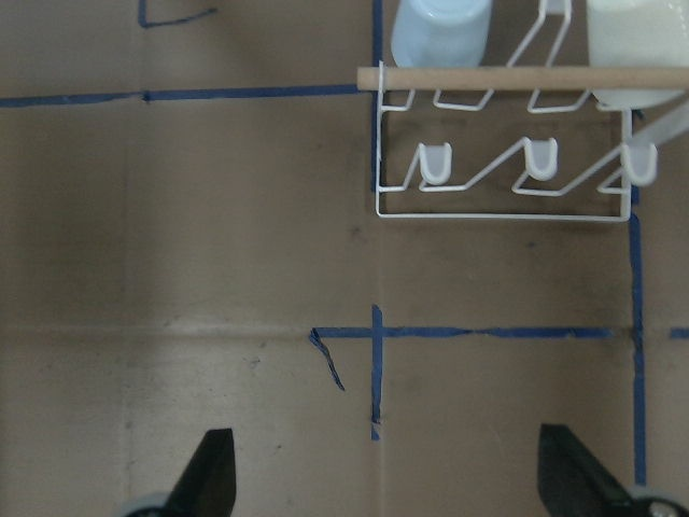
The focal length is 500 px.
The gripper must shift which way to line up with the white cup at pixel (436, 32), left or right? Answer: right
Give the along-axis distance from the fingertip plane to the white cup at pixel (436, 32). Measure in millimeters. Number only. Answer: 200
